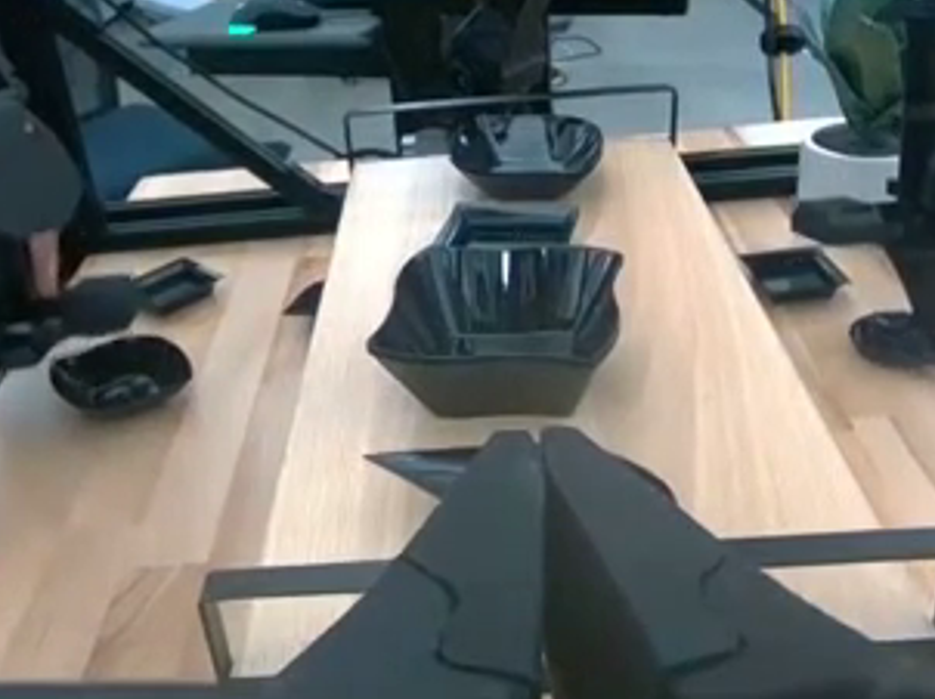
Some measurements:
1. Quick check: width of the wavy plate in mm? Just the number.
88
